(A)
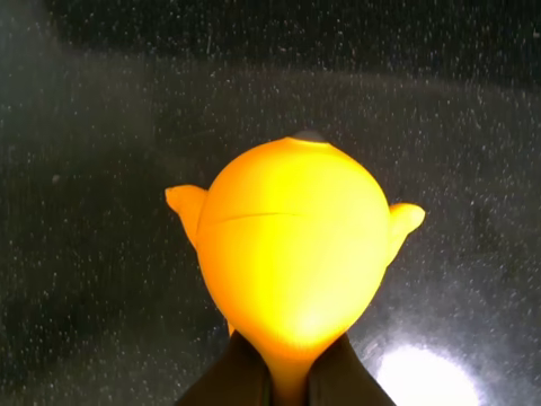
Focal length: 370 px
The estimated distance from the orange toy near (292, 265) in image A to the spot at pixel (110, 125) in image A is 188 mm.
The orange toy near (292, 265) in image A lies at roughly 69 mm from the camera.
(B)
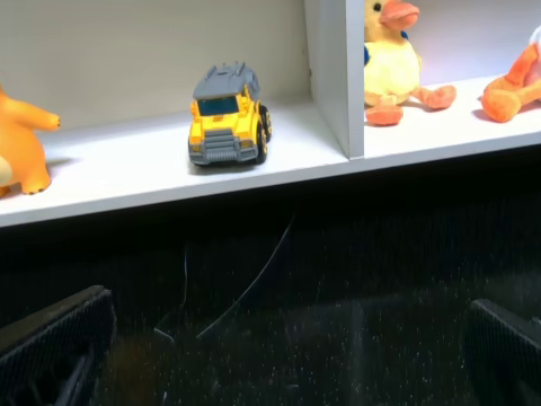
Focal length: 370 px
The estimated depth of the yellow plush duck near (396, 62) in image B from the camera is 335 mm.
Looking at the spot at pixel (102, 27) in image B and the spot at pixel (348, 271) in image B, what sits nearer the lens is the spot at pixel (348, 271) in image B.
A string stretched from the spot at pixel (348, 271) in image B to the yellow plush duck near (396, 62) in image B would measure 196 mm.
